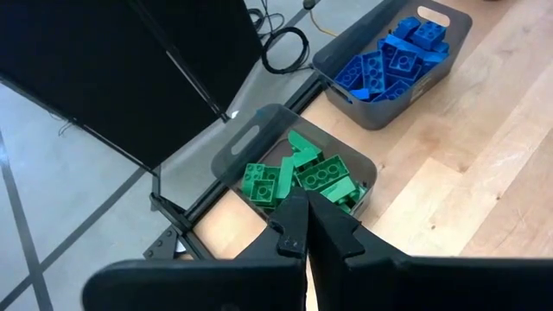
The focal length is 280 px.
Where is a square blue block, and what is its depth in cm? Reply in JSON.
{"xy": [429, 35], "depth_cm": 41.6}
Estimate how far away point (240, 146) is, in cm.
42.8
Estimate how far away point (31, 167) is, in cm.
212.8
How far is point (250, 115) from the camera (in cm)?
164.7
